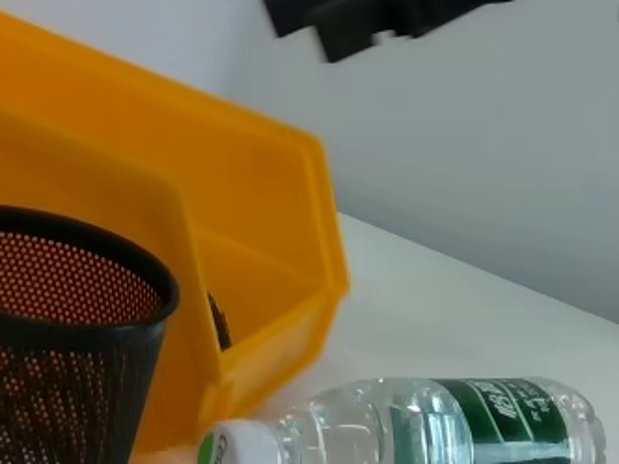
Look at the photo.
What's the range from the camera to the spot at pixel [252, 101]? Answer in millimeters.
890
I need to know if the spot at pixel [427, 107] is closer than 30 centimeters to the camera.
no
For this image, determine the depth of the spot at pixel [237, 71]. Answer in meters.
0.884
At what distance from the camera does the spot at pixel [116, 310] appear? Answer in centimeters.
36.4
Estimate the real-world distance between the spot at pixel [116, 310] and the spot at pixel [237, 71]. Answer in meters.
0.541
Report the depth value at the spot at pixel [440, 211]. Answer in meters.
0.864
